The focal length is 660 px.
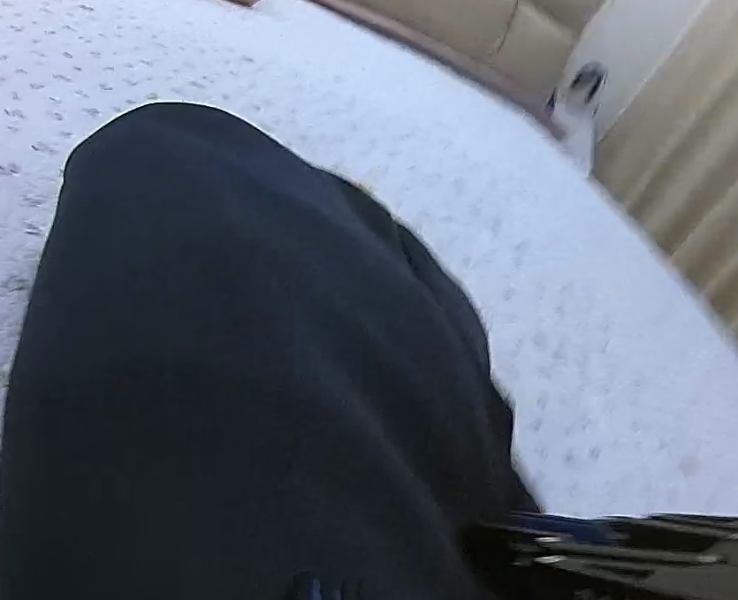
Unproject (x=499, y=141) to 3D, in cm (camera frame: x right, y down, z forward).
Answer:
(28.2, -35.0, 139.5)

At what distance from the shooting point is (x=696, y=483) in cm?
57.6

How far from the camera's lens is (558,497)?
411mm

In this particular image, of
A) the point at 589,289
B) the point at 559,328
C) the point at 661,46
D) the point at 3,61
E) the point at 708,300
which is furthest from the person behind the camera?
the point at 661,46

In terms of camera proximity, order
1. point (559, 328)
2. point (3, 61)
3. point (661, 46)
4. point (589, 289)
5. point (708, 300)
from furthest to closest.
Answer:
point (661, 46) > point (708, 300) > point (589, 289) > point (559, 328) > point (3, 61)

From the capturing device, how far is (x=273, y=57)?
95.9 cm

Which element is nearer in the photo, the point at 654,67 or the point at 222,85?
the point at 222,85

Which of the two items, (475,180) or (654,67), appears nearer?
(475,180)

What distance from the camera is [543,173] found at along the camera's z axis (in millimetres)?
1393

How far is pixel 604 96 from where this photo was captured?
2553 millimetres

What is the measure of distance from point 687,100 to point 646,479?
2.312 m

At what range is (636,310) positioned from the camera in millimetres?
946

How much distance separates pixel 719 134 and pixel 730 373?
1.491 meters

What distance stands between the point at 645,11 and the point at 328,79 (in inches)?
76.60

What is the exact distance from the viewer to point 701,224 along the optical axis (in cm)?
217.0

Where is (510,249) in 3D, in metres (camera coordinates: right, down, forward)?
(0.169, -0.064, 0.785)

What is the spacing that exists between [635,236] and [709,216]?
2.693 feet

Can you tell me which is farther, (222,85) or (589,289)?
(589,289)

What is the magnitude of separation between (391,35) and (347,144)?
1.262m

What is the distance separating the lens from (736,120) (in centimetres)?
211.8

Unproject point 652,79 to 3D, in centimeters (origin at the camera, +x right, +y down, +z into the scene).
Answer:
(118.7, -98.3, 252.5)

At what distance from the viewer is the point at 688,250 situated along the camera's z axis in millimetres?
2187

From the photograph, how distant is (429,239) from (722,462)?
16.73 inches
